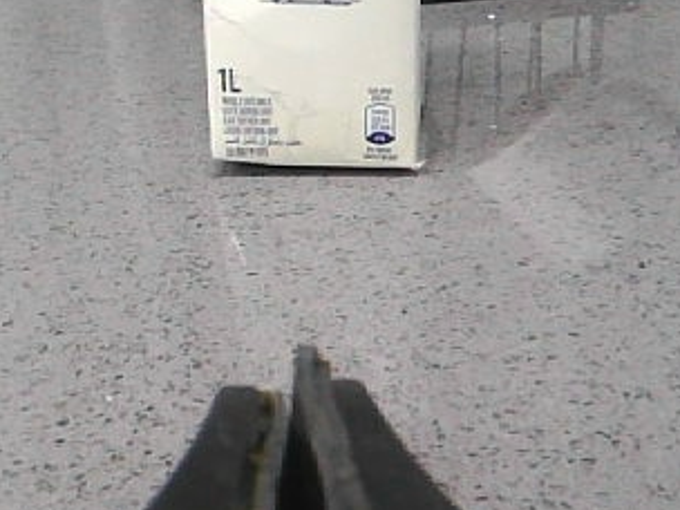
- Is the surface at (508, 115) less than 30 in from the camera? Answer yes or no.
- yes
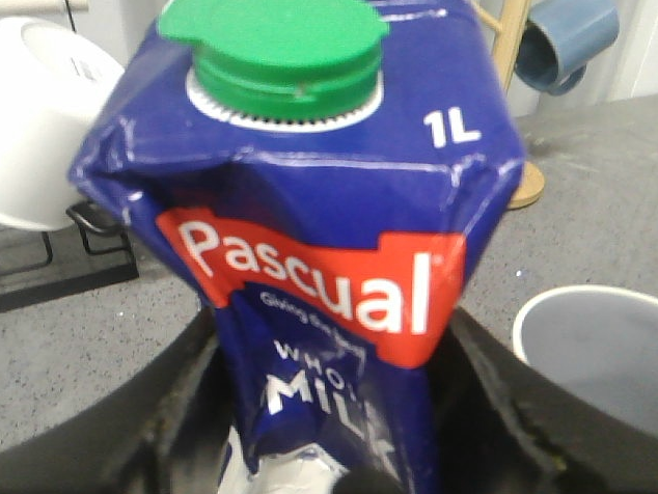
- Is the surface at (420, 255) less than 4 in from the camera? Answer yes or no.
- yes
